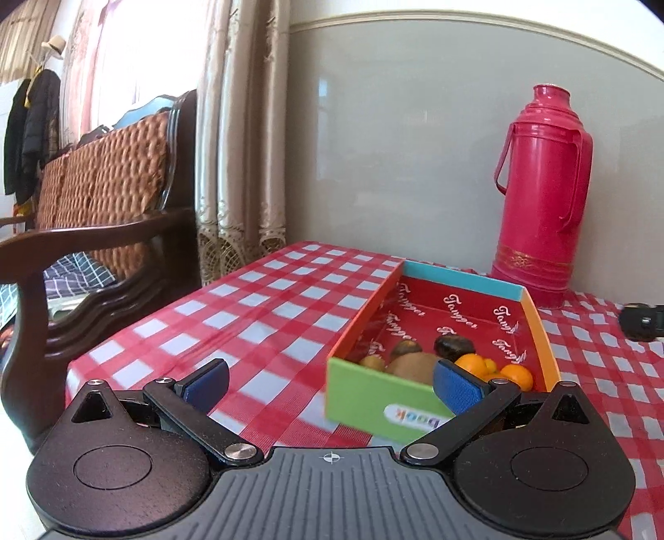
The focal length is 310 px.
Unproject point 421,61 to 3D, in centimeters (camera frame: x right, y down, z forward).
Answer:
(18.7, -46.5, 49.8)

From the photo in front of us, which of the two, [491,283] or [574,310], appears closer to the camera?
[491,283]

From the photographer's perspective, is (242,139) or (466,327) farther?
(242,139)

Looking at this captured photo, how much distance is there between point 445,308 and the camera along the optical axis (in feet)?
1.281

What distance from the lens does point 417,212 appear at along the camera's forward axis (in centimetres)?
61.2

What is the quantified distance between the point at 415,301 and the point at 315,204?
39.7 cm

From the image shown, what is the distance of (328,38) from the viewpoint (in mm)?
555

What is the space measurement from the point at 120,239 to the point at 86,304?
0.186m

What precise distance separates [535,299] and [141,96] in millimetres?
1528

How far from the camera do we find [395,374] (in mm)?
217

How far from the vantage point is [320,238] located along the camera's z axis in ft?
2.383

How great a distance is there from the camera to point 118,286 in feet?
2.026

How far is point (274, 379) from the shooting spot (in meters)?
0.259

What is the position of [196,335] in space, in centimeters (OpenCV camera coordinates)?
(-14.8, 5.3, 31.3)

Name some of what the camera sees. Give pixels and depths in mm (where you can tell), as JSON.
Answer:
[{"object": "tablecloth", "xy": [257, 316], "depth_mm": 359}, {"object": "box", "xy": [365, 393], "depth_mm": 191}, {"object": "smaller brown fruit", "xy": [405, 348]}]

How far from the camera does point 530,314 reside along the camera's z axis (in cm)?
29.2

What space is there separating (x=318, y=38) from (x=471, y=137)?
0.428 metres

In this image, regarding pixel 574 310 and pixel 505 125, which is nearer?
pixel 574 310
